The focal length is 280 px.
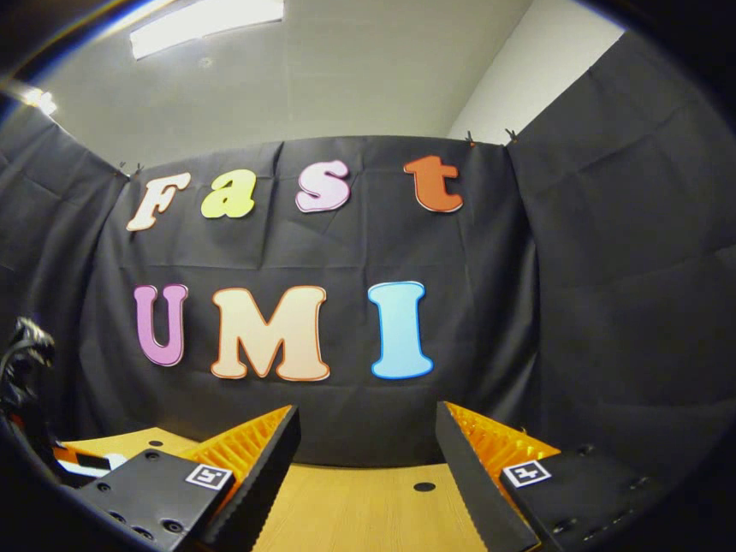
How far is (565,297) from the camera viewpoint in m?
0.697

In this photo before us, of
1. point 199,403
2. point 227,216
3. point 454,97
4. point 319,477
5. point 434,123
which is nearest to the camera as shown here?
point 319,477

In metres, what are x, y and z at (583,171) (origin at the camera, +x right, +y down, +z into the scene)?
(0.665, -0.377, 0.599)

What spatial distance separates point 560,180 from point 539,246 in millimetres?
283

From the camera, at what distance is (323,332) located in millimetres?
755

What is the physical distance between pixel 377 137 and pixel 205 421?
133.8 cm

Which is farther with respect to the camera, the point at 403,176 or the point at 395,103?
the point at 395,103

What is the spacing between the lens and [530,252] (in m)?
0.860

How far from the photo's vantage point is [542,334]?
30.65 inches

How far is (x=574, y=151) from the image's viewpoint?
2.023 ft

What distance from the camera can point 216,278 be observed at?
78.7 centimetres

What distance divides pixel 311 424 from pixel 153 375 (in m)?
0.574

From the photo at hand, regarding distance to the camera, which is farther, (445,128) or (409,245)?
(445,128)

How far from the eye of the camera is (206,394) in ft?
2.172

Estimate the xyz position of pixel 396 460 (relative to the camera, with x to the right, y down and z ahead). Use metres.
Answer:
(0.082, 0.600, 0.625)

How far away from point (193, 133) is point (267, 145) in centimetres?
184.3

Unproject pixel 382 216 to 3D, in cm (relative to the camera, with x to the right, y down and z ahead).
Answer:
(4.9, -22.3, 88.6)

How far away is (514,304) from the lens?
81.4 centimetres

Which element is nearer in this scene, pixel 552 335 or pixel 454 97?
pixel 552 335

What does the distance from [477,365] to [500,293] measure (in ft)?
0.864

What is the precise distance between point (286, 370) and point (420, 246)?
0.587 metres

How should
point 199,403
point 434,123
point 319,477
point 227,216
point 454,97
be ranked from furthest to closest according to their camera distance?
point 434,123 → point 454,97 → point 227,216 → point 199,403 → point 319,477

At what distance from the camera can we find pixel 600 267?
0.563 m
